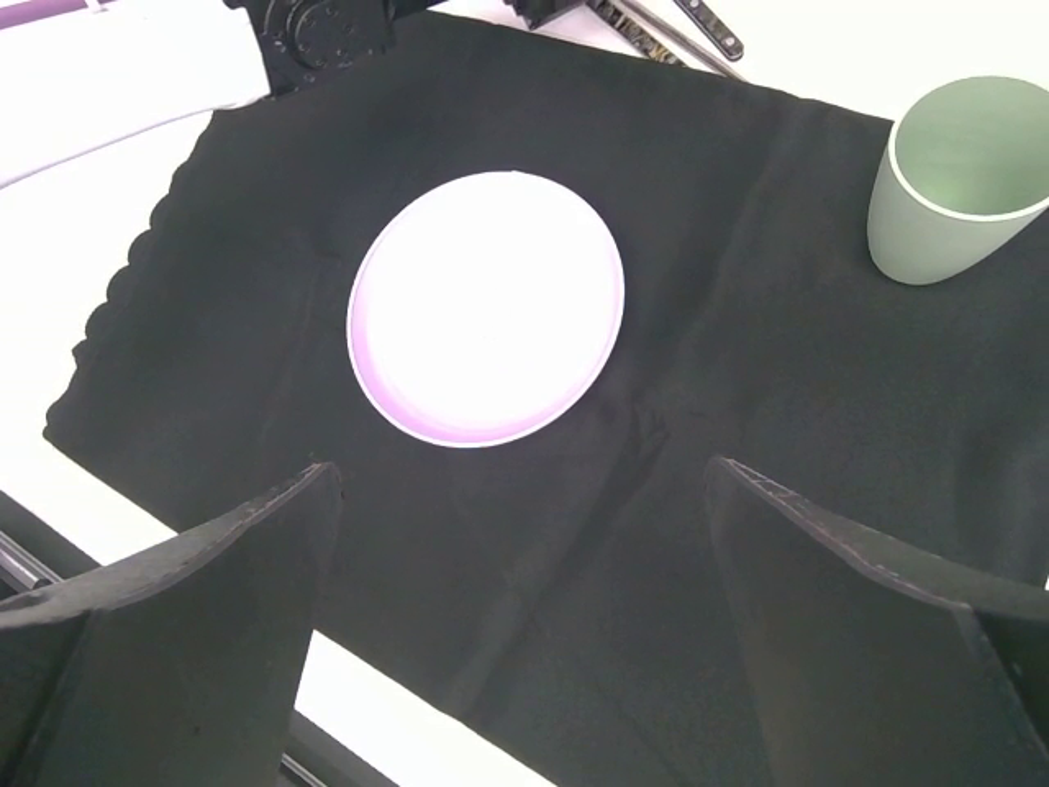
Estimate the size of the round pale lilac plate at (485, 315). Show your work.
Actual size ≈ 19.5 cm
Opposite edges: (349, 309), (622, 309)
Size in pixels = 622 - 349 = 273 px
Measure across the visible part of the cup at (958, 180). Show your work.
Actual size ≈ 9.5 cm
Opposite edges: (958, 81), (958, 272)
Size in pixels = 272 - 81 = 191 px
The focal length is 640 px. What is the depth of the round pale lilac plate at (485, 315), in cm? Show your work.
Distance from the camera = focal length × actual size / size in pixels = 640 × 19.5 / 273 = 45.7 cm
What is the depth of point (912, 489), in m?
0.352
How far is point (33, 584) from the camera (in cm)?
50.5
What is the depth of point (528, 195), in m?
0.451
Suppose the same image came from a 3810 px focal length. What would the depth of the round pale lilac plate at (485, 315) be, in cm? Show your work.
Distance from the camera = focal length × actual size / size in pixels = 3810 × 19.5 / 273 = 272.1 cm
